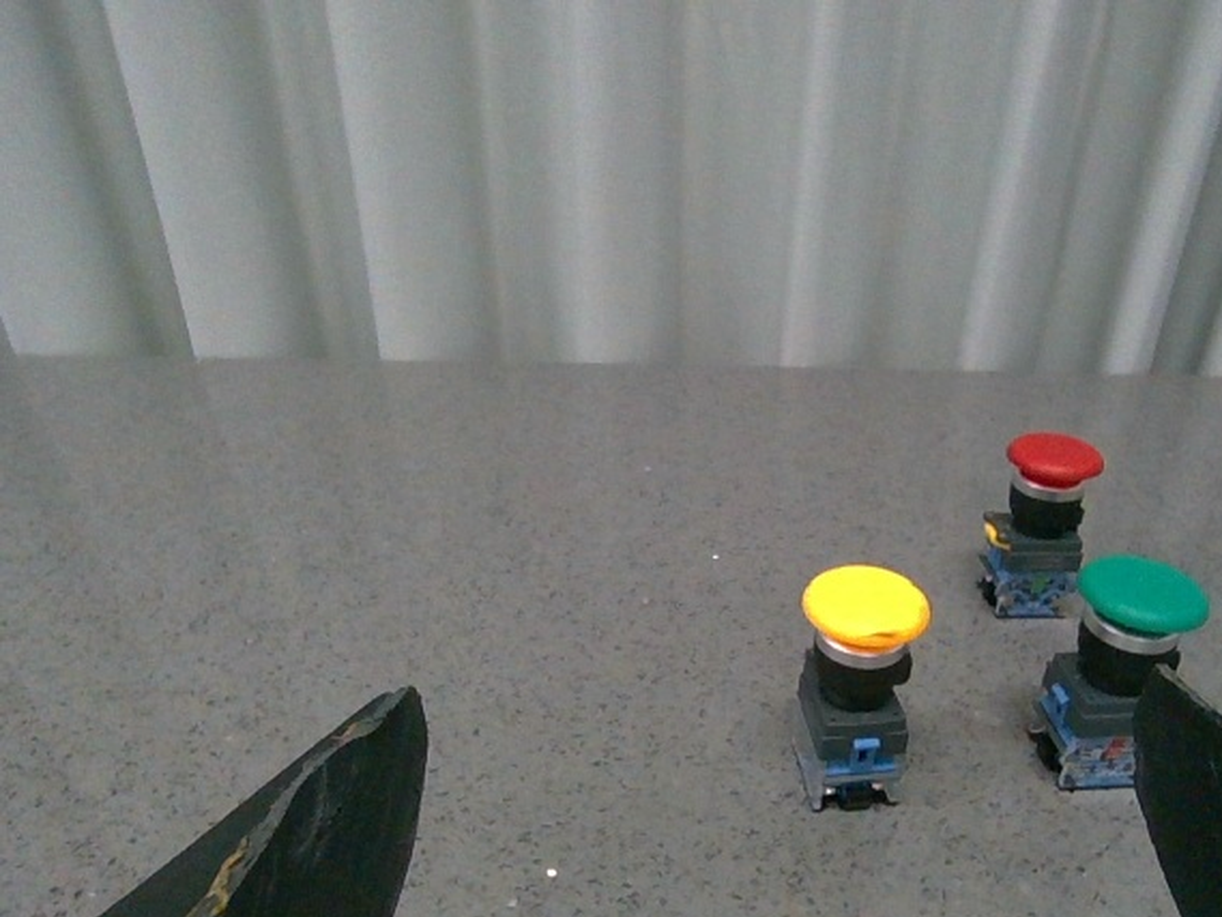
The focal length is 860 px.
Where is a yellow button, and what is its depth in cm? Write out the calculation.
Location: (862, 606)
Edges: (804, 608), (928, 608)
Apparent size = 928 - 804 = 124 px
Real size ≈ 3.7 cm
Depth = focal length · real size / apparent size = 860 · 3.7 / 124 = 25.7 cm
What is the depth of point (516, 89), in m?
0.60
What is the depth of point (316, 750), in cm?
8.3
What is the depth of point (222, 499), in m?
0.47
